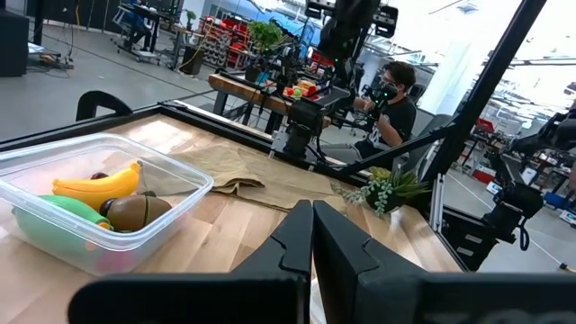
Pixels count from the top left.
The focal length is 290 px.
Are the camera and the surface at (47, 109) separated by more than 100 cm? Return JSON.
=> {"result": true}
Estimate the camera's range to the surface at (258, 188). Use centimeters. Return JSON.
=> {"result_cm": 54.9}
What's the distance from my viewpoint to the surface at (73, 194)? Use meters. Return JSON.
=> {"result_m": 0.304}
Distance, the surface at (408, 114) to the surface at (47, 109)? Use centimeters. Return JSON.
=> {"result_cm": 294.0}
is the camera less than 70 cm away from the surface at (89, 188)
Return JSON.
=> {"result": true}
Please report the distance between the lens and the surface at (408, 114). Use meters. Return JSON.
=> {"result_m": 2.002}
